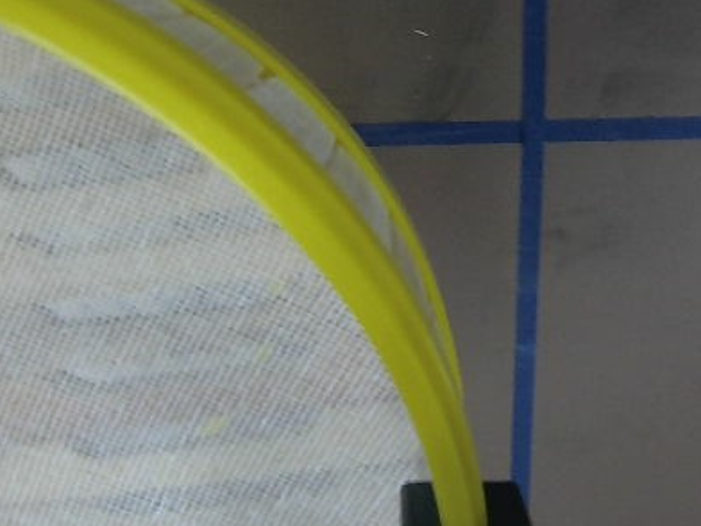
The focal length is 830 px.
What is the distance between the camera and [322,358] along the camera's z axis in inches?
6.10

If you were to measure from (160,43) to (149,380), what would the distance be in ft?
0.248

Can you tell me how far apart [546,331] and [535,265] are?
0.034 meters

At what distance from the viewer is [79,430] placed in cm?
16.8

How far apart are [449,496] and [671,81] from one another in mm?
268

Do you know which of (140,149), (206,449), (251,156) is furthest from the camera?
(206,449)

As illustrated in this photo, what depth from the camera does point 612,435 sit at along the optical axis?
0.401 m

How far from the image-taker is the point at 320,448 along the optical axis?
16.2 cm

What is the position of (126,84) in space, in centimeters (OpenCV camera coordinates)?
(-2.8, -2.3, 10.6)

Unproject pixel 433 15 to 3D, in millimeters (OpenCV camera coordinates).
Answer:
(34, -102, 335)

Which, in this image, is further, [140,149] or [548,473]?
[548,473]

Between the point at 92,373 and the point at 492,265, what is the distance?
0.780 feet

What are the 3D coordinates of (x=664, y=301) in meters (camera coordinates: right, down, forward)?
(0.145, 0.018, 0.375)

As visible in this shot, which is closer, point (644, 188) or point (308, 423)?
point (308, 423)

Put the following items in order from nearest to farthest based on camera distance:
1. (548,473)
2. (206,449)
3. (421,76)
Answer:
1. (206,449)
2. (421,76)
3. (548,473)

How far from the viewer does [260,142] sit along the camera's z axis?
110 mm

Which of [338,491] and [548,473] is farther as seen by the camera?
[548,473]

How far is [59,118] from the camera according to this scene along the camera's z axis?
0.146 m

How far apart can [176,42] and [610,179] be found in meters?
0.280

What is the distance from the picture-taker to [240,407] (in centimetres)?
16.2

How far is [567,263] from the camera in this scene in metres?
0.370

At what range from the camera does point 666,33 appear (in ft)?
1.092
